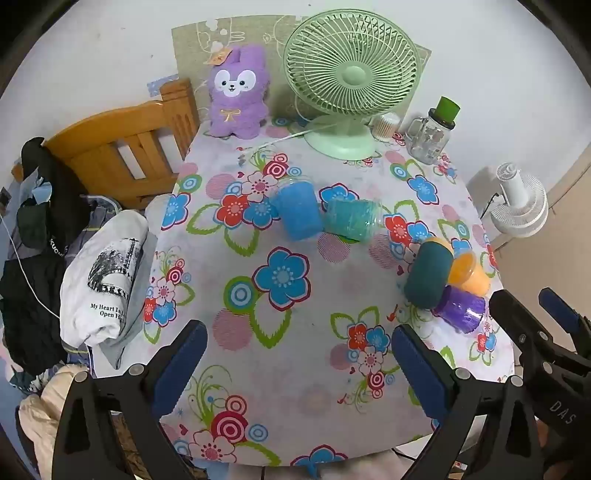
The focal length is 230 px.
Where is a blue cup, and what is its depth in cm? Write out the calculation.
Location: (294, 200)
Opposite edges: (278, 213), (317, 203)
Apparent span = sqrt((317 - 278)^2 + (213 - 203)^2) = 40 px
Real span: about 5.9 cm
Depth = focal length * real span / apparent span = 230 * 5.9 / 40 = 33.9 cm
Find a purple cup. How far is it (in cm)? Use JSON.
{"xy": [460, 309], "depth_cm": 27.7}
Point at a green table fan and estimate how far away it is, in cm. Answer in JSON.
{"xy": [331, 79], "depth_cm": 26.0}
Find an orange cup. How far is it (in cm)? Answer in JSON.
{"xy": [466, 274], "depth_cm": 29.4}
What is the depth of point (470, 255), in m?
0.310
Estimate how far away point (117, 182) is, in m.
0.587
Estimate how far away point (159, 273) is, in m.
0.314
